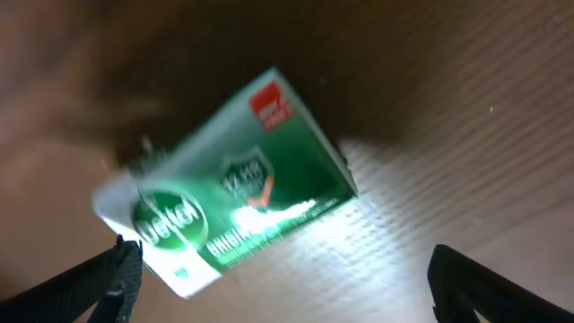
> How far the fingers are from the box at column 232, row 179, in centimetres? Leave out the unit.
3.3
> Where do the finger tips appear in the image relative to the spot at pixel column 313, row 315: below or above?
above
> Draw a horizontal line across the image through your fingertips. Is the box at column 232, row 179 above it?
yes
